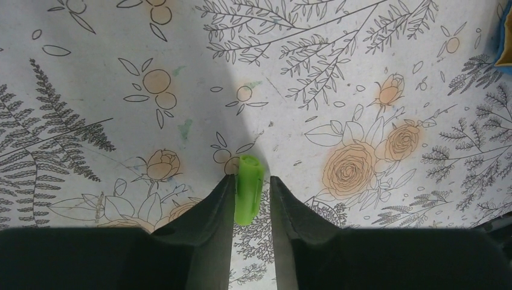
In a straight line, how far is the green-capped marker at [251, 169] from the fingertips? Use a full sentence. The separation between the fingertips and the green-capped marker at [251, 169] measures 0.009 m.
